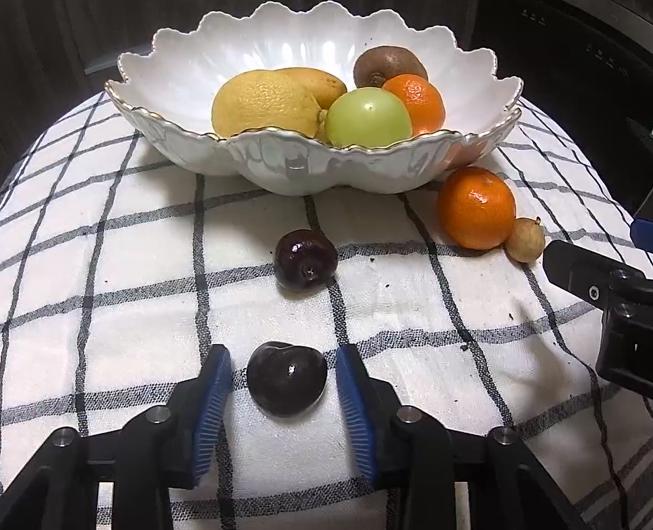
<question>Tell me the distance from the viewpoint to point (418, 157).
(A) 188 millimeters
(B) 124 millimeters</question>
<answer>B</answer>
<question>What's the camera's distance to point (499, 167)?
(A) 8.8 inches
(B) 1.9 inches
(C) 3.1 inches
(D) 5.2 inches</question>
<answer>A</answer>
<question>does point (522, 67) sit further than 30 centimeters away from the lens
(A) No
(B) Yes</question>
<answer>B</answer>
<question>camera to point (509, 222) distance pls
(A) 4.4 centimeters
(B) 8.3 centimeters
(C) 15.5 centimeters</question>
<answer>C</answer>
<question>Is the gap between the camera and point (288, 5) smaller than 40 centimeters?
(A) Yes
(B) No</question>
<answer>B</answer>
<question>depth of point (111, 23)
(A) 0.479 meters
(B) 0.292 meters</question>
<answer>A</answer>
